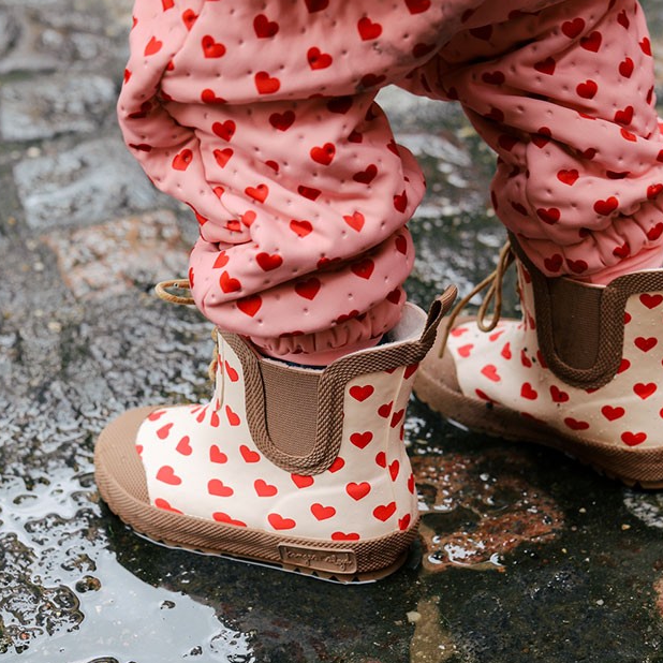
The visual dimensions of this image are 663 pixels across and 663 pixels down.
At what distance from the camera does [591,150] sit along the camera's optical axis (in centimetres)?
125

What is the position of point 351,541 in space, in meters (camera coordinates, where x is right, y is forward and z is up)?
(0.02, 1.34, -0.24)

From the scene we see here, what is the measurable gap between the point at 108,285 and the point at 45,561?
2.09ft

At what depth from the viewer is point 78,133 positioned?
231 cm

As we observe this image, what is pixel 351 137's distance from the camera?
3.73ft

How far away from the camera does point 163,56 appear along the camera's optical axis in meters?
1.11

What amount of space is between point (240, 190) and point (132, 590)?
52 cm

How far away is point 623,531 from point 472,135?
1.09 m

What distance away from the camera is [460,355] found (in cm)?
163

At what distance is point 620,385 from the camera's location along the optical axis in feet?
4.73

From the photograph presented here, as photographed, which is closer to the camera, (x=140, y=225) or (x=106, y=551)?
(x=106, y=551)

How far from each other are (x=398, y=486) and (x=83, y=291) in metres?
0.79

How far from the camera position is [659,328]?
1.39m

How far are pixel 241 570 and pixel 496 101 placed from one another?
63cm

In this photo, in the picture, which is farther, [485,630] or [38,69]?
[38,69]

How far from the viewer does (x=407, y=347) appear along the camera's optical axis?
124cm

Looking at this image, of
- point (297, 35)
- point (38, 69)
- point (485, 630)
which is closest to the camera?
point (297, 35)

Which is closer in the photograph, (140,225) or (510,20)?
(510,20)

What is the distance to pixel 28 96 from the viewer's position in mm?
2414

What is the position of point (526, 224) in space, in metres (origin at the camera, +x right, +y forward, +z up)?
(0.23, 1.35, 0.13)

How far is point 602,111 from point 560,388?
1.29ft

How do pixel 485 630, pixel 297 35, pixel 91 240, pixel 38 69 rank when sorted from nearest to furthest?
pixel 297 35 → pixel 485 630 → pixel 91 240 → pixel 38 69

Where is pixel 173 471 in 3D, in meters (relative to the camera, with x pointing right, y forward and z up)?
(-0.20, 1.41, -0.17)
